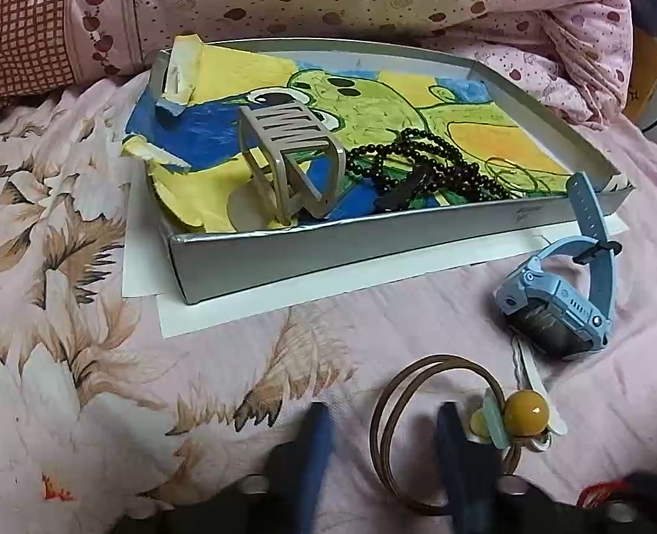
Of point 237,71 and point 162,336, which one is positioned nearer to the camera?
point 162,336

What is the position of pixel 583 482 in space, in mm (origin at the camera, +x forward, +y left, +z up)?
(108, -101, -85)

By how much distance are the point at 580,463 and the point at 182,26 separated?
408 mm

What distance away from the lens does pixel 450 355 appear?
0.142 metres

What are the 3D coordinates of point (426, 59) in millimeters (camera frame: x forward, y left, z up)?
(359, -97, 230)

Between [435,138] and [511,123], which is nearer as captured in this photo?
[435,138]

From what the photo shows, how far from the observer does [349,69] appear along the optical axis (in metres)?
0.339

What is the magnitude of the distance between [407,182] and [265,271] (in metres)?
0.100

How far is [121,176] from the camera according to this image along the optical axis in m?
0.199

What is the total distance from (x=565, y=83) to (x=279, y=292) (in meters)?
0.492

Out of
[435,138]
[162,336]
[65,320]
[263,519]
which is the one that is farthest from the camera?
[435,138]

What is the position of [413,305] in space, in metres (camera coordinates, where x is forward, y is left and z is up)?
(0.160, -0.037, -0.017)

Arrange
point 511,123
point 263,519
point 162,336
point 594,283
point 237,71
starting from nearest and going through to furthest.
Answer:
point 263,519
point 162,336
point 594,283
point 237,71
point 511,123

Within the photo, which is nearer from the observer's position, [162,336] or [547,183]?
[162,336]

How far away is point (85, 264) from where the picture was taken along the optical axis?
144 mm

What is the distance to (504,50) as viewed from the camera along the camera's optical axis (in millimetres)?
390

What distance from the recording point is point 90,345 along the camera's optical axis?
0.116 metres

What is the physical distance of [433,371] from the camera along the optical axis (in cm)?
13.0

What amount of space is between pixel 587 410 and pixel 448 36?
43.8 cm

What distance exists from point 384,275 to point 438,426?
0.259 ft

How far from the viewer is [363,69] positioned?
344mm

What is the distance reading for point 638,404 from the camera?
0.441 ft

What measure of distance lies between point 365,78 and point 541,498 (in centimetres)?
35.8
